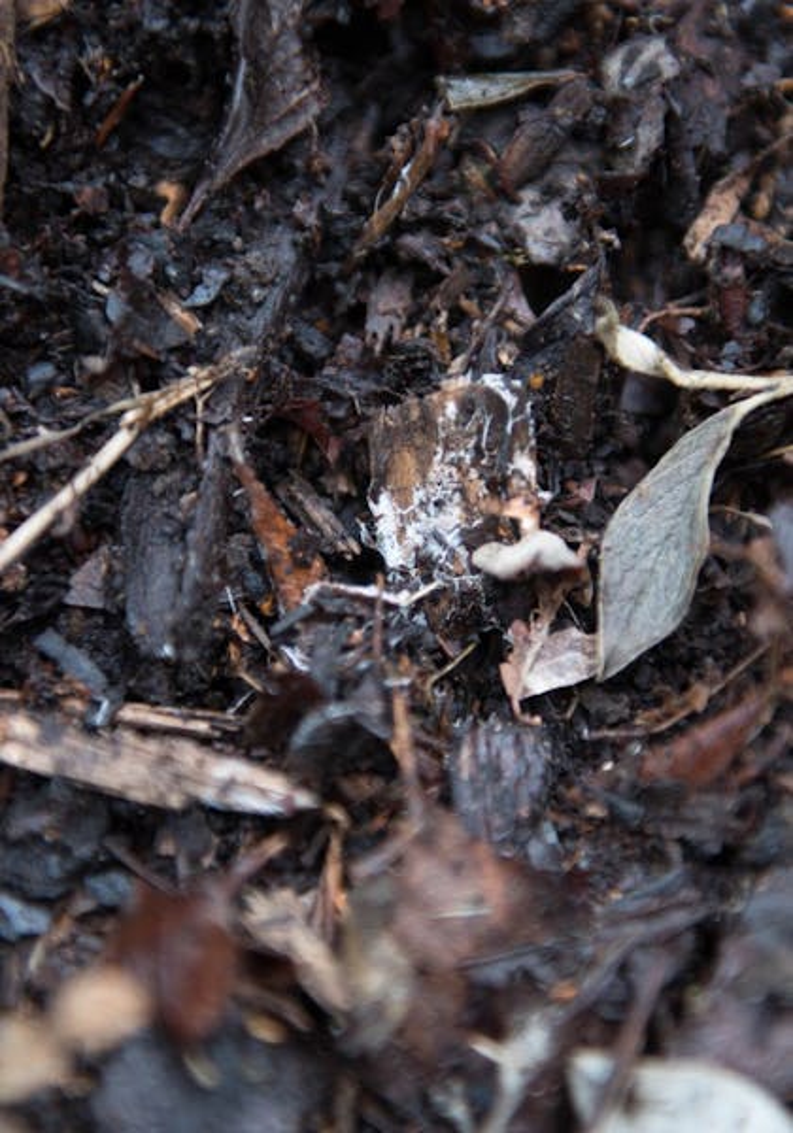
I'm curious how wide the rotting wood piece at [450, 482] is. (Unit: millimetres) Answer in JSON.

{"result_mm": 26}

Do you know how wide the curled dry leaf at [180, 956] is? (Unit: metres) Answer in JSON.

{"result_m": 0.019}

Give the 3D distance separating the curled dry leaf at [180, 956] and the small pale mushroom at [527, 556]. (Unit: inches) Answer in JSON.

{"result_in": 2.9}

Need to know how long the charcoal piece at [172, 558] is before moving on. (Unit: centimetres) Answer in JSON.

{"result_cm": 3.3}

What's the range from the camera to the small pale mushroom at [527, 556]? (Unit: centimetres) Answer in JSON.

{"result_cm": 22.7}

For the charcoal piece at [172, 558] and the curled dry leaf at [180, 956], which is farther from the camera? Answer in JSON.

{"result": "charcoal piece"}

